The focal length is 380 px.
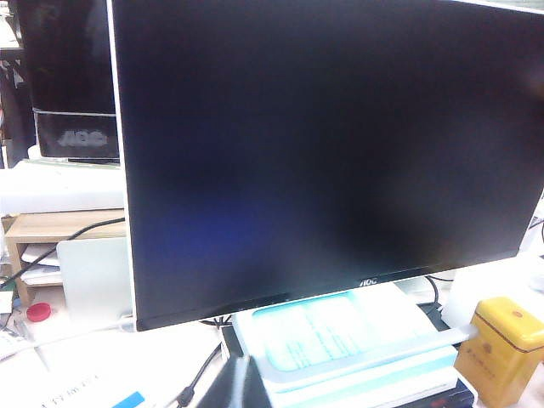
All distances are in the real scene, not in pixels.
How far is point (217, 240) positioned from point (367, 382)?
0.257 m

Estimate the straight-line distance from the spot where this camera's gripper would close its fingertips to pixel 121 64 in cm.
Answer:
24.8

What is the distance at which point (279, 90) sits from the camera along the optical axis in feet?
1.062

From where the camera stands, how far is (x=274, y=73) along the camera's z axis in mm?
316

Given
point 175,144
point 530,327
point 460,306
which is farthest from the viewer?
point 460,306

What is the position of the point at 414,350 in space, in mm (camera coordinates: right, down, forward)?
(172, 185, 493)

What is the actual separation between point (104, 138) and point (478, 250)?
57.4cm

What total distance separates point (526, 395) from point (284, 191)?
1.672ft

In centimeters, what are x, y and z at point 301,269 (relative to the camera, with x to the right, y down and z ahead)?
(2.4, 7.1, 42.5)

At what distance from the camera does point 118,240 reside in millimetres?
558

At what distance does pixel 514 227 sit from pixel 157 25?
1.675ft

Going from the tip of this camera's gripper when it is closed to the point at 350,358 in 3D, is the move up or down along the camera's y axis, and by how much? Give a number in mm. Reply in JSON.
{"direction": "down", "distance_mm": 149}

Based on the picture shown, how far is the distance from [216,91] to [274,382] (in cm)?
31.7

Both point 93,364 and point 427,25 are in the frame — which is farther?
point 93,364

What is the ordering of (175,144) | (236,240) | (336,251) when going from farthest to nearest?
1. (336,251)
2. (236,240)
3. (175,144)

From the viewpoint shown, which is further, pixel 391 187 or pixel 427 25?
pixel 391 187

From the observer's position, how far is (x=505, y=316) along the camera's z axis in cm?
51.8

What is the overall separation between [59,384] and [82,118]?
1.225 ft

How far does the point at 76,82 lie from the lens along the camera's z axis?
0.563m

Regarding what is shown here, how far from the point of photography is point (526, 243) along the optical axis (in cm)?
68.9

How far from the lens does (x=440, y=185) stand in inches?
17.51

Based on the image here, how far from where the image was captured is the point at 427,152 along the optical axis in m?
0.415

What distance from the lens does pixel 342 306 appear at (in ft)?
1.844

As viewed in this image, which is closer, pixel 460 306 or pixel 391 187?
pixel 391 187

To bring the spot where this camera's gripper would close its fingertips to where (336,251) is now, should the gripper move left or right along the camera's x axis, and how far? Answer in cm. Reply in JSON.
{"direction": "right", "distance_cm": 7.3}

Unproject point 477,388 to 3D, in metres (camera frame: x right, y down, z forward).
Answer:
(0.288, 0.267, 0.563)

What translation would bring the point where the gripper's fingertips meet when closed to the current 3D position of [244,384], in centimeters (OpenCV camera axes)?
(0.2, 0.1, -1.0)
